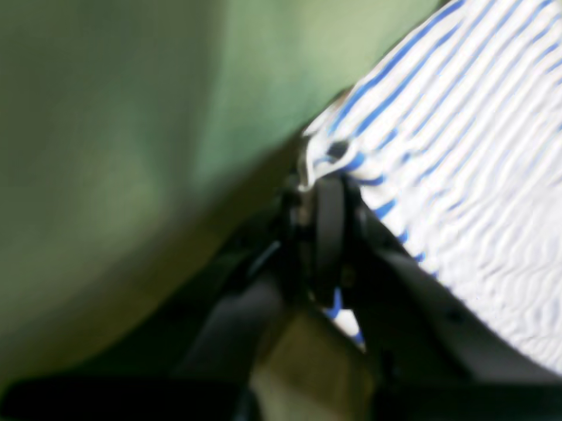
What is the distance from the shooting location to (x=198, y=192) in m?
0.184

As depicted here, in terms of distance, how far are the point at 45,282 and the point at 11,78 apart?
9.6cm

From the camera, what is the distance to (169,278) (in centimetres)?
18.3

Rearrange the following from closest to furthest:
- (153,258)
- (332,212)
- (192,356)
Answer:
(192,356) → (332,212) → (153,258)

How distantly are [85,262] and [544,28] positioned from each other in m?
0.397

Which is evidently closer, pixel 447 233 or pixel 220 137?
pixel 220 137

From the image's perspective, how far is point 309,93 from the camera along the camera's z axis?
20.0 centimetres

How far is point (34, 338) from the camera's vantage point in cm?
16.6

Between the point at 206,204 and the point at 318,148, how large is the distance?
76mm

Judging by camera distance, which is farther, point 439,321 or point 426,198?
point 426,198

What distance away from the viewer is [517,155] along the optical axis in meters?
0.253

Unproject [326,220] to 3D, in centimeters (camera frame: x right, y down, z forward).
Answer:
(1.4, 0.3, 9.8)

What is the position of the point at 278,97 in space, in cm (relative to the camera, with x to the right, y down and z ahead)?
(-0.1, -6.8, 19.4)

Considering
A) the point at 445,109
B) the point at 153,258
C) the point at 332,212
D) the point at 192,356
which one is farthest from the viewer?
the point at 445,109

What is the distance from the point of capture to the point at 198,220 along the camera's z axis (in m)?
0.185

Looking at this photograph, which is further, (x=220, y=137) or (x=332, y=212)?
(x=220, y=137)

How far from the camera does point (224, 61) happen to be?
0.598ft

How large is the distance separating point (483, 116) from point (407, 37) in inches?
3.42

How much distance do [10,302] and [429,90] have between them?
0.273 meters

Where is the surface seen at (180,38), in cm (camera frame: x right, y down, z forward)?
(-5.3, -9.1, 17.4)

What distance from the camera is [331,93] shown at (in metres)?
0.205

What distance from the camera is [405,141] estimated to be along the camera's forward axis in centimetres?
21.2

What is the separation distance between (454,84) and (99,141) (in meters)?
0.233
